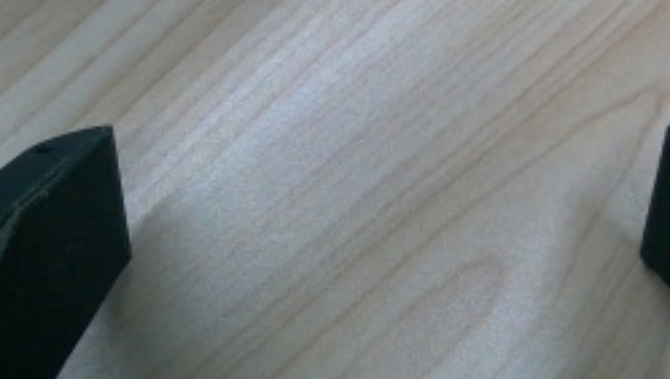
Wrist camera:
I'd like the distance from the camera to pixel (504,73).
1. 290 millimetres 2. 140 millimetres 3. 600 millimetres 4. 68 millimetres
2.

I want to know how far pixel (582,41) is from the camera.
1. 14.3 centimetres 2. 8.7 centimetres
1.

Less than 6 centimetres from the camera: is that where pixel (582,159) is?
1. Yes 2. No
2.

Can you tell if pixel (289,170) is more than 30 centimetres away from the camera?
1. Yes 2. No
2.

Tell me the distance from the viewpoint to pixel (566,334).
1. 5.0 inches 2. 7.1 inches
1.

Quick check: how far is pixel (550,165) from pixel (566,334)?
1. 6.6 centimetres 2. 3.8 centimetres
2.

